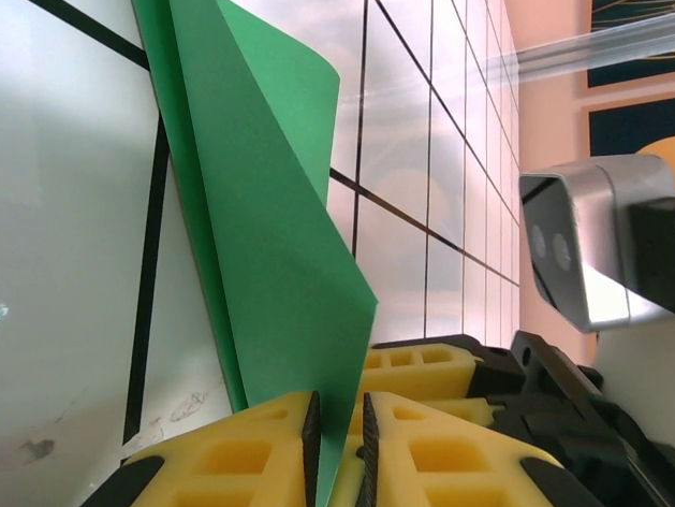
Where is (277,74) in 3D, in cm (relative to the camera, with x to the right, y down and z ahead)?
(-1.9, -5.7, 13.5)

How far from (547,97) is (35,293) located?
33.37 inches

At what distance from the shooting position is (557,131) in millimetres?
735

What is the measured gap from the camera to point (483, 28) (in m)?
0.462

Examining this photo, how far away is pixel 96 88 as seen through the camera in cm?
8.5

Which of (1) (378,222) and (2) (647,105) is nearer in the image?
(1) (378,222)

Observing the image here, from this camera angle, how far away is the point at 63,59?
0.080 metres

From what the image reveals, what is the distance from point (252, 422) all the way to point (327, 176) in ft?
0.351

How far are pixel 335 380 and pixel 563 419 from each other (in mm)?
63

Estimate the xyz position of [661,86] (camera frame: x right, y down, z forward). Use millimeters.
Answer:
(519, -267, 676)

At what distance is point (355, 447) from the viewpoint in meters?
0.104

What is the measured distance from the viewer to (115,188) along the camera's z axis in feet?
0.291

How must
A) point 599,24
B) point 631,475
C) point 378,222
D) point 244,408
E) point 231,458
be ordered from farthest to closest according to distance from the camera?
point 599,24 > point 378,222 > point 244,408 > point 631,475 > point 231,458

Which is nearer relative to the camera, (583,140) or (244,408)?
(244,408)

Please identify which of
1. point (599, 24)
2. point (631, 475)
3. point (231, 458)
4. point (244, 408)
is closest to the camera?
point (231, 458)

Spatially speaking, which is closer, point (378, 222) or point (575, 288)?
point (575, 288)

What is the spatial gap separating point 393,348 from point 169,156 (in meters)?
0.099

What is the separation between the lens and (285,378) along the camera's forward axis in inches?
3.86

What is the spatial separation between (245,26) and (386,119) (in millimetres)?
108

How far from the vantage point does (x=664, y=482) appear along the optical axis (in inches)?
3.89

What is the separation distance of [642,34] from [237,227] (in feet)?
2.736

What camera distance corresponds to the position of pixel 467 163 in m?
0.377

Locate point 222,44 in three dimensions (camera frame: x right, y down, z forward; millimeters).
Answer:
(-24, -44, 88)
